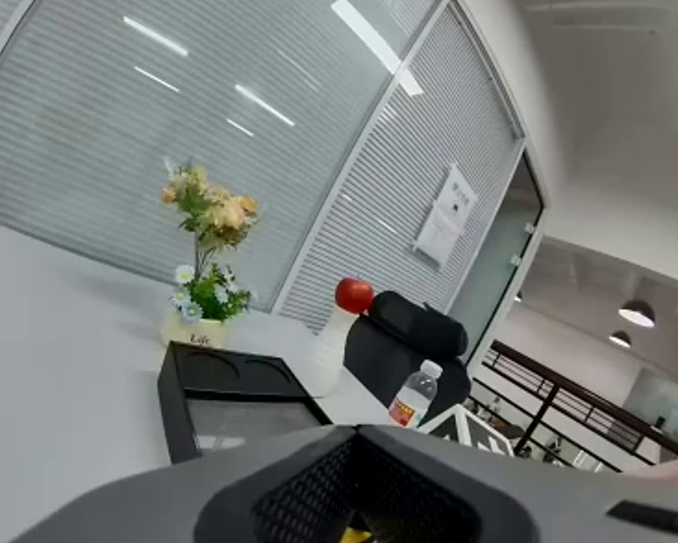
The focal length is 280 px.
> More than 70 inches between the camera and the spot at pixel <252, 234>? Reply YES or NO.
NO.
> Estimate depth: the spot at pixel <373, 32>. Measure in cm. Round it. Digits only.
88
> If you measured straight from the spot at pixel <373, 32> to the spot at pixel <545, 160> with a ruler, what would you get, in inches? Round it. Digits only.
73
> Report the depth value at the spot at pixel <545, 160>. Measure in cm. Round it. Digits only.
187
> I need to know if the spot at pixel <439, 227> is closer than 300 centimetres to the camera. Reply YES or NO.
YES.
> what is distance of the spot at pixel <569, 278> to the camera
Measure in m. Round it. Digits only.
3.49
